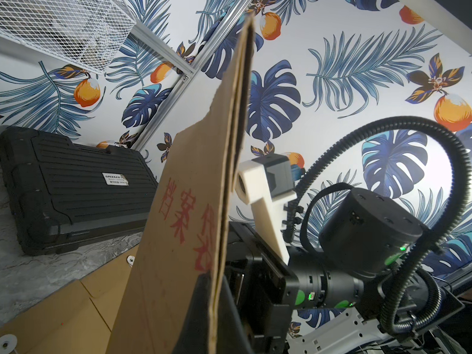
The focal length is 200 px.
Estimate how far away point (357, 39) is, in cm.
62.6
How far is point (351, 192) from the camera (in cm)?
19.2
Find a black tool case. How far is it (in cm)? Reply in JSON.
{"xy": [81, 191], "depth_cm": 44.9}
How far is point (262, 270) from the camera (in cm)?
17.8
